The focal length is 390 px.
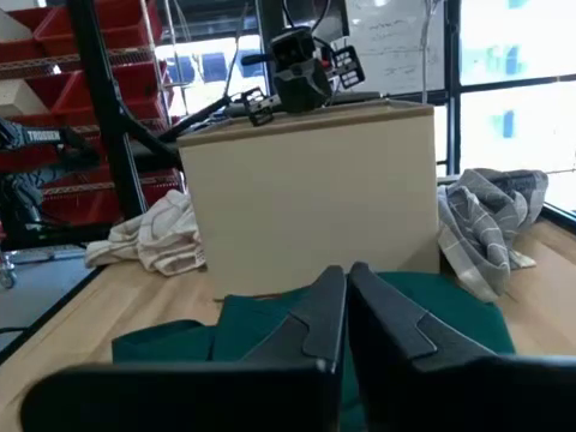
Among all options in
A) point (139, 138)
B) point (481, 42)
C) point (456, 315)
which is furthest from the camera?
point (481, 42)

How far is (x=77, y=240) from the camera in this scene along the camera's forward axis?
0.847 metres

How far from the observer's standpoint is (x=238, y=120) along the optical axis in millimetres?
556

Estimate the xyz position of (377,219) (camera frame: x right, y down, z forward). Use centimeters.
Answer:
(10.4, 0.3, 44.3)

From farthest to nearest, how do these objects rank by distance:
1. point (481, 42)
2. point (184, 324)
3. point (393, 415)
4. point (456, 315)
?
point (481, 42) → point (184, 324) → point (456, 315) → point (393, 415)

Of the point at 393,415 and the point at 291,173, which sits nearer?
the point at 393,415

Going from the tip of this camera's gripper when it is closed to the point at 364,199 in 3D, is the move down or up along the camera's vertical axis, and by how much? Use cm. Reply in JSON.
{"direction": "up", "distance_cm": 3.7}

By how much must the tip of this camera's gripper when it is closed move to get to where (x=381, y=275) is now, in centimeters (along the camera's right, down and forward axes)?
(9.4, 5.2, 34.9)

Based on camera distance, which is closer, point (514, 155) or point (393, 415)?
point (393, 415)

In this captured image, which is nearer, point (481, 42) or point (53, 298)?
point (53, 298)

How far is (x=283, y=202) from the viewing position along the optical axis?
1.449 feet

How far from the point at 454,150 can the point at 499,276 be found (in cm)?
341.9

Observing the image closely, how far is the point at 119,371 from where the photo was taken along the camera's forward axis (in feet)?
0.111

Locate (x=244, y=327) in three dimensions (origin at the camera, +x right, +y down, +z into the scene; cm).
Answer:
(-4.6, 11.8, 41.8)

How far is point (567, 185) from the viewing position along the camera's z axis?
278.9cm

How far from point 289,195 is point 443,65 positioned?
10.940ft

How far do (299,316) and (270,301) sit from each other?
1.317 ft

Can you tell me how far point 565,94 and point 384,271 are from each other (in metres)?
3.732

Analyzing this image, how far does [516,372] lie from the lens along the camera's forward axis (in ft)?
0.108

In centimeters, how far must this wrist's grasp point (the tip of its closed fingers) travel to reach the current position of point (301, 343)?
4.8

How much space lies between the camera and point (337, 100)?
562 millimetres

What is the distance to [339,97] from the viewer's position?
0.565m

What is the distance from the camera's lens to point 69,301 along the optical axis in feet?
1.833

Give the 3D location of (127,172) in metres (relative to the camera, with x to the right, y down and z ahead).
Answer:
(-0.300, -0.082, 0.751)

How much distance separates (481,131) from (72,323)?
3.693 m

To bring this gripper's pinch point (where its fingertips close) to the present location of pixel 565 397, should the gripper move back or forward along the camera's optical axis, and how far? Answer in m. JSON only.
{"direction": "back", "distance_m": 0.076}

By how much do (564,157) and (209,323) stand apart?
395.7cm
